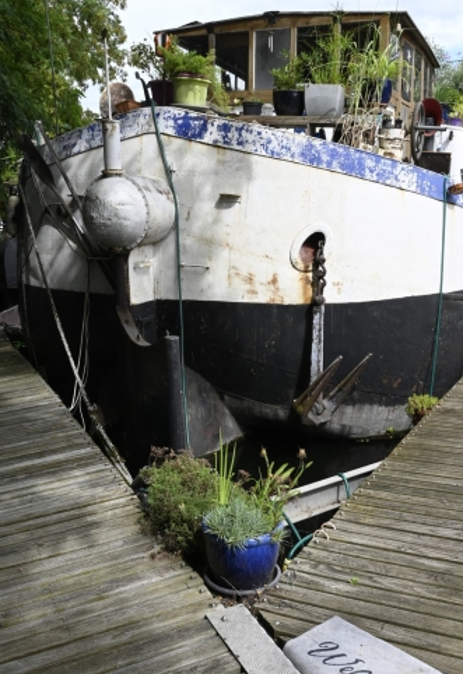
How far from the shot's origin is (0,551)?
388 cm

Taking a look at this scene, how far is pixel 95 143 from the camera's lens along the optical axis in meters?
6.31

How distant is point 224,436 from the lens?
21.5 ft

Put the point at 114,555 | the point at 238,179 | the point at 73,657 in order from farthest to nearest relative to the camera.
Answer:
the point at 238,179 → the point at 114,555 → the point at 73,657

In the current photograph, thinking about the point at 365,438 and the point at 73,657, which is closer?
the point at 73,657

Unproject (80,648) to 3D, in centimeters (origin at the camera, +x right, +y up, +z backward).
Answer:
(-62, -128, -305)

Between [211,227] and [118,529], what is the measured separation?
9.27 feet

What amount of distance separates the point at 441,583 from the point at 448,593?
0.09 m

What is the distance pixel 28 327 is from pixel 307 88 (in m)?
3.74

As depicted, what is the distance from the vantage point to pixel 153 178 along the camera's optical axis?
19.6ft

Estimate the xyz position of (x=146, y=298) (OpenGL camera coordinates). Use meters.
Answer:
(-0.70, 0.32, -6.19)

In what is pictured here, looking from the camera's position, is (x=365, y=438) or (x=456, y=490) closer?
(x=456, y=490)

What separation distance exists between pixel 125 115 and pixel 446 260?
11.4 feet

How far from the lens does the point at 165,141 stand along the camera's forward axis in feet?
19.6

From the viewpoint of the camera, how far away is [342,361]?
668cm

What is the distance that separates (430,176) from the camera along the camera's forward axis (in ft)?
22.9

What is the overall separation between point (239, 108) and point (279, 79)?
0.86 m

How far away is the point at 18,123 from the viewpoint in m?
12.7

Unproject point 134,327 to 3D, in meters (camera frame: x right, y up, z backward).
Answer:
(-0.79, 0.07, -6.12)

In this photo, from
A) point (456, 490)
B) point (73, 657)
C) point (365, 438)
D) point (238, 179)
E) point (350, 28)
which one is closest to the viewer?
point (73, 657)

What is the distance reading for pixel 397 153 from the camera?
7.36 m

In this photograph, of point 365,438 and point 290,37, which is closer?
point 365,438

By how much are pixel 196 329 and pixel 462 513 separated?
2755 mm
